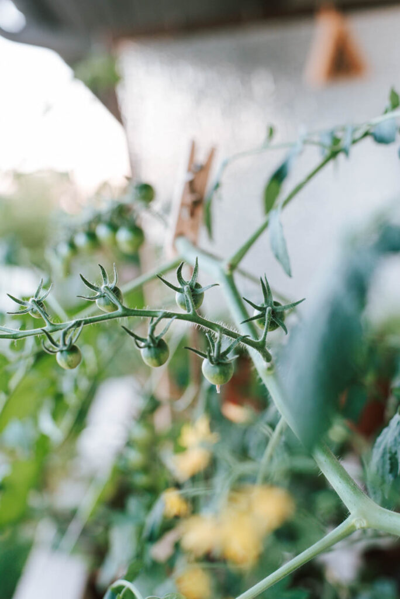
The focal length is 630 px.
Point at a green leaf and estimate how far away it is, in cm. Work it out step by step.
Location: (279, 241)
Edges: (272, 210), (288, 275)
Apparent size = sqrt((288 - 272)**2 + (275 - 210)**2) = 67 px
True size ~ 3.2 cm
Depth = focal length * true size / apparent size = 630 * 3.2 / 67 = 30.1 cm
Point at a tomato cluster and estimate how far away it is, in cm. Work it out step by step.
Location: (110, 227)
Edges: (60, 259), (154, 196)
Apparent size = sqrt((154 - 60)**2 + (259 - 196)**2) = 113 px
True size ~ 8.0 cm
Depth = focal length * true size / apparent size = 630 * 8.0 / 113 = 44.6 cm
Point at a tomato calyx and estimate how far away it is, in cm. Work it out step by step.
Location: (269, 309)
Edges: (259, 277), (285, 333)
Apparent size = sqrt((285 - 259)**2 + (333 - 277)**2) = 62 px
True size ~ 2.5 cm
Depth = focal length * true size / apparent size = 630 * 2.5 / 62 = 25.4 cm
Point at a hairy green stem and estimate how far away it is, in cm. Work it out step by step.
Location: (284, 203)
Edges: (224, 267), (379, 121)
Apparent size = sqrt((379 - 224)**2 + (267 - 121)**2) = 213 px
True size ~ 11.2 cm
Depth = focal length * true size / apparent size = 630 * 11.2 / 213 = 33.1 cm
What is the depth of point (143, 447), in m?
0.50
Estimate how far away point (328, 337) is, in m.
0.26
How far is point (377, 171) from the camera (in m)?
0.66
